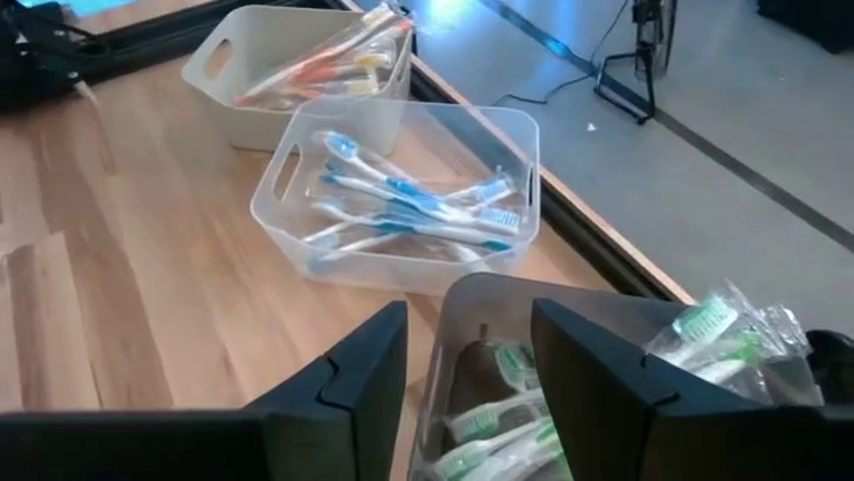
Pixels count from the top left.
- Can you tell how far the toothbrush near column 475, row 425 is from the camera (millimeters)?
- 260 millimetres
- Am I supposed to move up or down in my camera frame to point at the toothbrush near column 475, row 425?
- Down
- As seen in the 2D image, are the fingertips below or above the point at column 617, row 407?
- Above
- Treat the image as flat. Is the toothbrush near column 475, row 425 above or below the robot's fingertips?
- Below
